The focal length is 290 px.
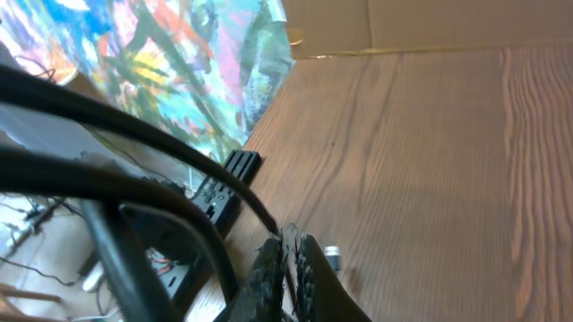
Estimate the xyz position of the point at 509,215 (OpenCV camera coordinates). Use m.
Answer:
(0.283, 0.070, 0.361)

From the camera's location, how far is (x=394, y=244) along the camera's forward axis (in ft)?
1.246

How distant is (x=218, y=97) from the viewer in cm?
105.9

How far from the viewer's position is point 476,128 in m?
0.463

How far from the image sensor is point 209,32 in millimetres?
855

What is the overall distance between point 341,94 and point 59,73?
1336 mm

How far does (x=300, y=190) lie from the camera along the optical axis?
0.486m

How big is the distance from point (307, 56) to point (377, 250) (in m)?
0.563

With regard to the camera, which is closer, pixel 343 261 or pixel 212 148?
pixel 343 261

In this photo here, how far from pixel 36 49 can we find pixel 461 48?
1.627m

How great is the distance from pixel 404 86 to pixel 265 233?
0.399 metres

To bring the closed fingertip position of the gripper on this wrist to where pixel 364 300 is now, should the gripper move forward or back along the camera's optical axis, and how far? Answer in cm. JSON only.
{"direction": "forward", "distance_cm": 25.2}

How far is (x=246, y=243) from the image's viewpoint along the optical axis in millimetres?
448

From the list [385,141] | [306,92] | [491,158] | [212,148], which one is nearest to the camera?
[491,158]

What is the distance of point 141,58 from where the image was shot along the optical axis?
1.056 meters

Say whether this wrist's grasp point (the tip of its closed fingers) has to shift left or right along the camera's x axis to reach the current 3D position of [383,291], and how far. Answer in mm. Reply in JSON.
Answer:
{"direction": "right", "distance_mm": 120}

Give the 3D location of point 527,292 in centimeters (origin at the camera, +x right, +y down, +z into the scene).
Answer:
(25.8, 14.1, 30.5)

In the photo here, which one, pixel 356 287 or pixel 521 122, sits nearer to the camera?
pixel 356 287

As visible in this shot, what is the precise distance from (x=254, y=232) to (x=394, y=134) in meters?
0.291

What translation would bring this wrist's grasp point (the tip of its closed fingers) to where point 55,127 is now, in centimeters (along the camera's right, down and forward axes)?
(-22.1, -6.6, 18.3)

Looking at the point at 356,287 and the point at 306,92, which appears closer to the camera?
the point at 356,287

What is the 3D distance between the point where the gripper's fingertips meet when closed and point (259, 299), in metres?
0.032

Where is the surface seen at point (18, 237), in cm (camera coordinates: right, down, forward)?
(-196.1, 57.6, 212.6)

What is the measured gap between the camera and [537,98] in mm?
467

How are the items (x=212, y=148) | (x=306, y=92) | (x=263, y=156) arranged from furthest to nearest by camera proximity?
(x=212, y=148) → (x=306, y=92) → (x=263, y=156)

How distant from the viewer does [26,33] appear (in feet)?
3.922

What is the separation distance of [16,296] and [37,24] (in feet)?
5.355
